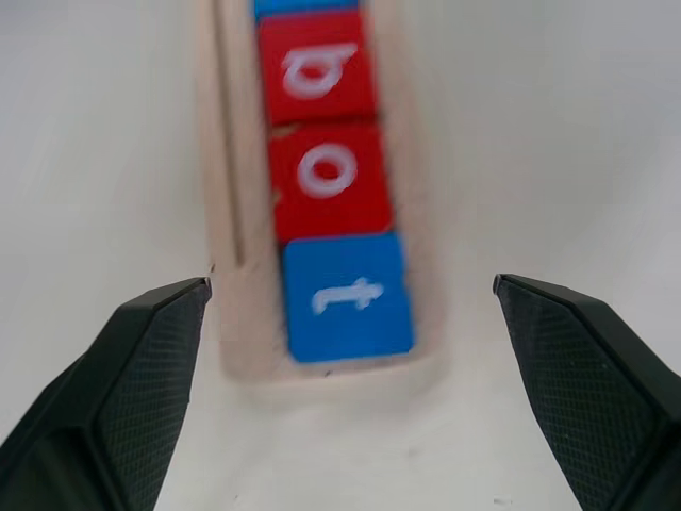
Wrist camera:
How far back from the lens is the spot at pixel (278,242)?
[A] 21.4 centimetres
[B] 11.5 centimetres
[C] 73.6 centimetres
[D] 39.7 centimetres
[B]
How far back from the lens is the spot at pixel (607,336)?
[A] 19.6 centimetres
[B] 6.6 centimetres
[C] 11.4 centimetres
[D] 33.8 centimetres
[B]
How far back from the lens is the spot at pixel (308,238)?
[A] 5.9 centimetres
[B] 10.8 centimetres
[B]
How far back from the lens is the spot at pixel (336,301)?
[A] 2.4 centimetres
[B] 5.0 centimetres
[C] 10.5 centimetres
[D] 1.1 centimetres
[C]
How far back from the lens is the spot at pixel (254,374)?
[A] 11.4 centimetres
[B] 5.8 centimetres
[A]
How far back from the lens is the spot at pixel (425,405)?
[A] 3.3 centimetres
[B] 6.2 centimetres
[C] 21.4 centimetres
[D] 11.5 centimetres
[D]
